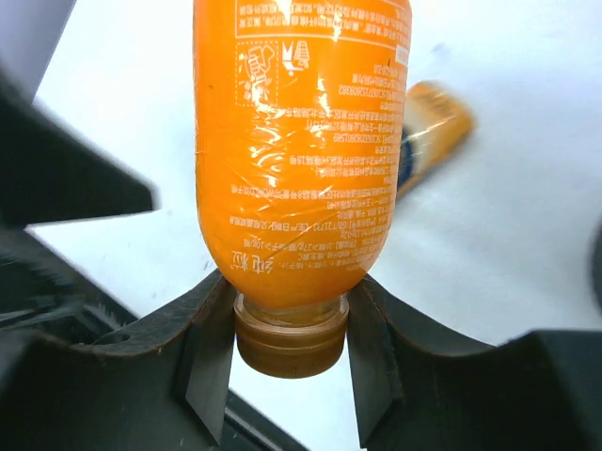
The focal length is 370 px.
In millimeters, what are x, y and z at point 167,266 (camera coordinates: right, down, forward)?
(-163, 53, 460)

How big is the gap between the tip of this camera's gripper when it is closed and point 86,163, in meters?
0.110

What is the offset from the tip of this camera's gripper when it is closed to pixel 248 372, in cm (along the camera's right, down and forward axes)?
(-5.5, 15.3, 27.7)

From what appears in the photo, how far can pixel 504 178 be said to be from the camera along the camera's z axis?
357mm

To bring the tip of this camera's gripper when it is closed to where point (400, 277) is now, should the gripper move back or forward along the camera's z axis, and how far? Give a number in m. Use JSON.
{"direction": "forward", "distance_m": 0.232}

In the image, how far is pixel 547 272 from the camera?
0.344 meters

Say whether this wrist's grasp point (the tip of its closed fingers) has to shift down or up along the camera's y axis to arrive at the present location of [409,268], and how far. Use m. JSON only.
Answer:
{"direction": "down", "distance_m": 0.026}

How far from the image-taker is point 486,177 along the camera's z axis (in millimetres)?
361

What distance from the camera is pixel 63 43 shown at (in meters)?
0.517

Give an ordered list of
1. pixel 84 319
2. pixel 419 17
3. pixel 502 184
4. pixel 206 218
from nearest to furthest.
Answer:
pixel 206 218 < pixel 502 184 < pixel 419 17 < pixel 84 319

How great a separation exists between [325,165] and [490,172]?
33.0 centimetres

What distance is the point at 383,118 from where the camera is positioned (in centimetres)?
9.2

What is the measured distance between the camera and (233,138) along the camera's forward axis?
0.089 metres

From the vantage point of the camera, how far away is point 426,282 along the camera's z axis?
37.4 centimetres

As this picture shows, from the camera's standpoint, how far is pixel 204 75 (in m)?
0.092

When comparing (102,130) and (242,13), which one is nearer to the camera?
(242,13)

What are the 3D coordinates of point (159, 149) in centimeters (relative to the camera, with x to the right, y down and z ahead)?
(-17.7, -9.4, 46.8)

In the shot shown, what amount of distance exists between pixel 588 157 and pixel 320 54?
36.8 centimetres

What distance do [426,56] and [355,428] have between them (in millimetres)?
398

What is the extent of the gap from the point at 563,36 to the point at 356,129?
15.09 inches

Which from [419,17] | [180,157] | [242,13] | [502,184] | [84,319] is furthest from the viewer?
[84,319]

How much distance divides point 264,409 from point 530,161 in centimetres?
38.2

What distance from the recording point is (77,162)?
17.0cm

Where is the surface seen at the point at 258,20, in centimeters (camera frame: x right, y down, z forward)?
(-0.9, -4.5, 8.0)

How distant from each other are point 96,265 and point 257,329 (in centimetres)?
46.0

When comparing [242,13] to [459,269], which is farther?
[459,269]

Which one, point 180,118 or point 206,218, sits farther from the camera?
point 180,118
